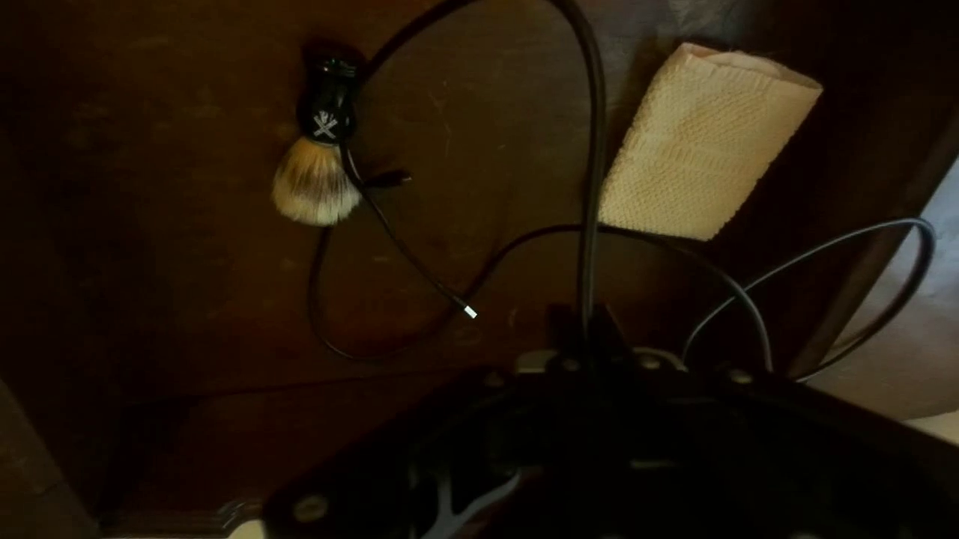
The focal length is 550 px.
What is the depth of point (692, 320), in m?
0.534
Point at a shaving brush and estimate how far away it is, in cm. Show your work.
Pixel: (315, 192)
Edges: (316, 225), (317, 43)
Apparent size = sqrt((317 - 316)^2 + (225 - 43)^2) = 182 px
Actual size: about 11.6 cm
Distance = focal length * actual size / apparent size = 550 * 11.6 / 182 = 35.1 cm
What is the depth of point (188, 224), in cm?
37.2
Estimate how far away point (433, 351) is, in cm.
49.6
